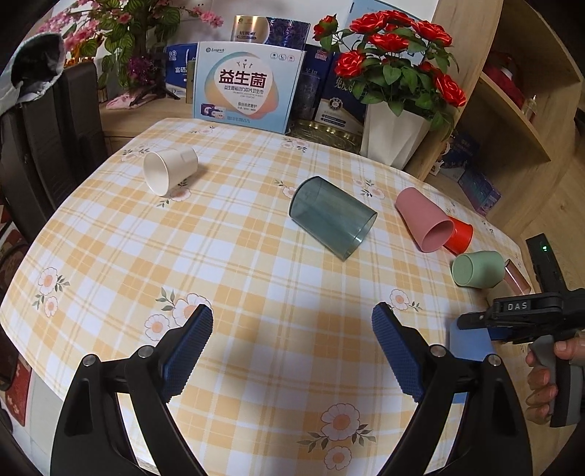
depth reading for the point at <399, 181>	46.0 centimetres
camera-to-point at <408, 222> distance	34.3 centimetres
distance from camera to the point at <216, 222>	27.2 centimetres
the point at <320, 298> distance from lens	23.8 centimetres
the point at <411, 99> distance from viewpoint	32.3 centimetres
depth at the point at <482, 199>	58.2 centimetres
